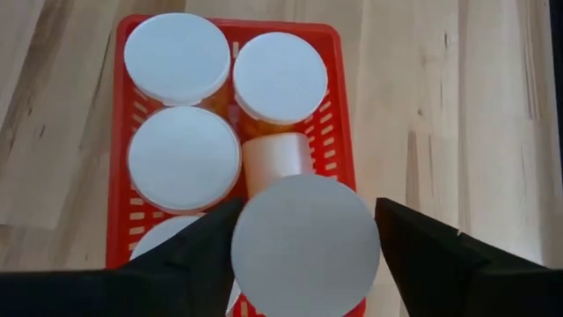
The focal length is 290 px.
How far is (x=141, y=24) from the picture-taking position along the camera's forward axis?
0.420ft

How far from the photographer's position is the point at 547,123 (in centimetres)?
24.1

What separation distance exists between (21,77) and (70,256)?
0.383ft

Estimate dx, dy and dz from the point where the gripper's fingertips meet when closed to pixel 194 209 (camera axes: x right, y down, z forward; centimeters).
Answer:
(-4.8, 0.2, 0.8)

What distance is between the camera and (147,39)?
126 mm

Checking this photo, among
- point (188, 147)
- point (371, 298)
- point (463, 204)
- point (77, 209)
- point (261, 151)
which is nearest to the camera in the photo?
point (188, 147)

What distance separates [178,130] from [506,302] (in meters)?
0.118

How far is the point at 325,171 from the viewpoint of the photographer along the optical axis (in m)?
0.157

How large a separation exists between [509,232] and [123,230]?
10.28 inches

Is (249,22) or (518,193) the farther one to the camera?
(518,193)

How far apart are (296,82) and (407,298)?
98mm

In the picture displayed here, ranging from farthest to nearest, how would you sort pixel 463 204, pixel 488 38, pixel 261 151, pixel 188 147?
pixel 488 38, pixel 463 204, pixel 261 151, pixel 188 147

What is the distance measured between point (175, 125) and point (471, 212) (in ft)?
0.708

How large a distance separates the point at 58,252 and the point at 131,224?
7.7cm

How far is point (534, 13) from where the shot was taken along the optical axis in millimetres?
261

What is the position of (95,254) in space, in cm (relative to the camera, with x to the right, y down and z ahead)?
(-11.3, 5.6, 16.8)

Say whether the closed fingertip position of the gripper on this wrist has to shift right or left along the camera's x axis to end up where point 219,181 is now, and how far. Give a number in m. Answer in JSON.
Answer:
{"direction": "left", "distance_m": 0.039}

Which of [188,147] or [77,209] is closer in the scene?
[188,147]

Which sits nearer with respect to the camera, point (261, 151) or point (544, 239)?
point (261, 151)

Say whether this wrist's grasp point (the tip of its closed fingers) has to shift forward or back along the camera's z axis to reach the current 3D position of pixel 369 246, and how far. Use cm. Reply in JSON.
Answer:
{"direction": "back", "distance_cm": 2.3}

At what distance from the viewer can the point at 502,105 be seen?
0.237 metres

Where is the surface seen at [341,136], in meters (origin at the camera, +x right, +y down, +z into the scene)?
(0.029, -0.012, 0.148)

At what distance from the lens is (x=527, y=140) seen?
0.771 feet

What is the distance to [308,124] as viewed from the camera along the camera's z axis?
0.163 metres

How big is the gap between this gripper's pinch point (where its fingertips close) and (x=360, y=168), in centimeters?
10.6

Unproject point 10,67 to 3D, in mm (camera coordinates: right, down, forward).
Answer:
(-174, -58, 178)

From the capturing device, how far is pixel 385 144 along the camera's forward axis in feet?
0.697
